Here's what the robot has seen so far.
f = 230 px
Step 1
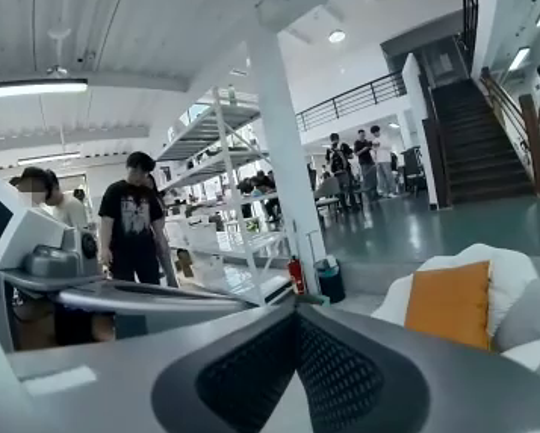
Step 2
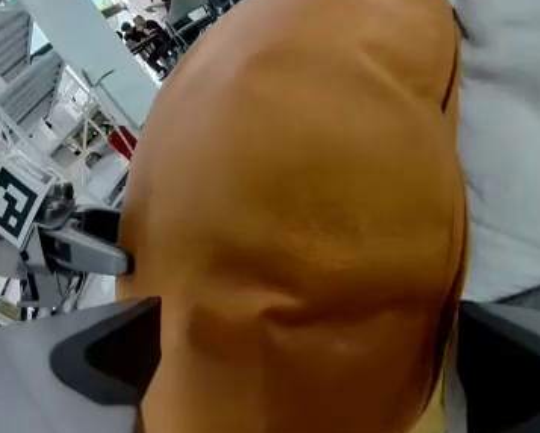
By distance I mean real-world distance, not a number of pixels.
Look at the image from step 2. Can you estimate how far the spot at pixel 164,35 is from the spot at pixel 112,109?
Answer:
Around 291 centimeters.
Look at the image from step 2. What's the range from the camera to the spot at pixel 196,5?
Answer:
The depth is 168 centimeters.
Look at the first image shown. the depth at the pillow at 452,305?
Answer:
I'd say 76 centimeters.
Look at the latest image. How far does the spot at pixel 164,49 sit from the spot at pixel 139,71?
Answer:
They're about 246 centimeters apart.
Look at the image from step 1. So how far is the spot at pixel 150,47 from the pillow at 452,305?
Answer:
Roughly 327 centimeters in a straight line.
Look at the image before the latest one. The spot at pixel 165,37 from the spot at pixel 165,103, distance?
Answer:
Estimated: 145 centimeters.
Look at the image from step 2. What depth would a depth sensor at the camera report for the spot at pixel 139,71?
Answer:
The depth is 106 centimeters.
